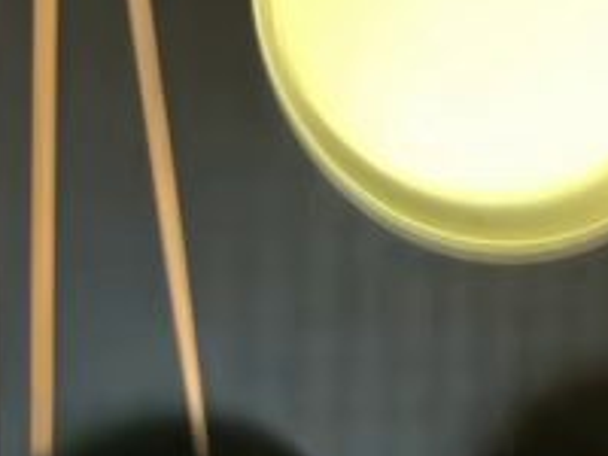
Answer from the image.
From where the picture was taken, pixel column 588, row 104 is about 14 inches away.
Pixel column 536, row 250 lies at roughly 14 inches from the camera.
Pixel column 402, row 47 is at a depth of 14 inches.
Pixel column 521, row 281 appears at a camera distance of 14 inches.
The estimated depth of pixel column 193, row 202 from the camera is 13 inches.
